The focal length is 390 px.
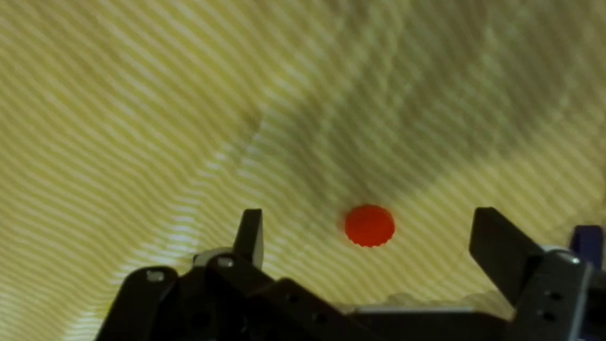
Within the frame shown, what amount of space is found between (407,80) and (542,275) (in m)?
0.130

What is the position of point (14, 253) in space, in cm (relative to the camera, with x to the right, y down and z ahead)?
(-18.9, 5.4, 25.4)

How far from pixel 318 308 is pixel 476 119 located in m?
0.168

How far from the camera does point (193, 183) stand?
23.9cm

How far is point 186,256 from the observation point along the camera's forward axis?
0.888 feet

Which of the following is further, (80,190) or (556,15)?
(80,190)

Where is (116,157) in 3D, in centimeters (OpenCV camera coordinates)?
(-10.9, -0.8, 22.8)

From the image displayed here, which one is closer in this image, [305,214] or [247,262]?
[247,262]

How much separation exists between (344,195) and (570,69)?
0.131 meters

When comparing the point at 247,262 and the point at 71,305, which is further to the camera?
the point at 71,305

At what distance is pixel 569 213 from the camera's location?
24.2 cm

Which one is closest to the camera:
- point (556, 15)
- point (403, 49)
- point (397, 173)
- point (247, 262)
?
point (247, 262)

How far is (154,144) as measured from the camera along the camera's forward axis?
0.225 meters

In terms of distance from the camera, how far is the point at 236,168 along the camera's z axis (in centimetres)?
23.5

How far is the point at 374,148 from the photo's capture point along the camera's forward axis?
0.228m

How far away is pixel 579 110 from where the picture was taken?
0.645 feet

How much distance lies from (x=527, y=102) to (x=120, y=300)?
8.08 inches

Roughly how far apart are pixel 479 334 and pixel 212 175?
0.590 ft

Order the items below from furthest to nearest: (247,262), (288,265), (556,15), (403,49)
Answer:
(288,265)
(403,49)
(556,15)
(247,262)

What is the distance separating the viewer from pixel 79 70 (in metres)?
0.206

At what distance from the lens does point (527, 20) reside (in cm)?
17.6

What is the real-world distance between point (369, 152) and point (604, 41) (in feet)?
0.383

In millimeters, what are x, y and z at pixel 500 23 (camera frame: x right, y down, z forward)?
(90, -68, 181)
